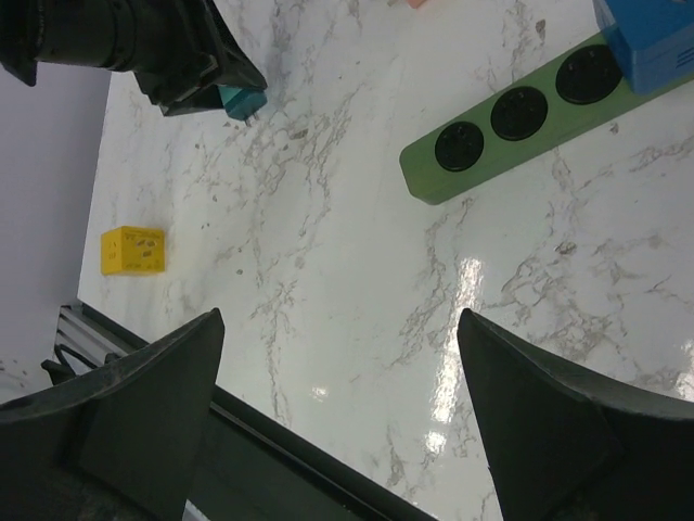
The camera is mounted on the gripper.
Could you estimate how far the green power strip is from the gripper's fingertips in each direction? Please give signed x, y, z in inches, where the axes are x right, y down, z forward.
[3.5, -3.9, 6.1]

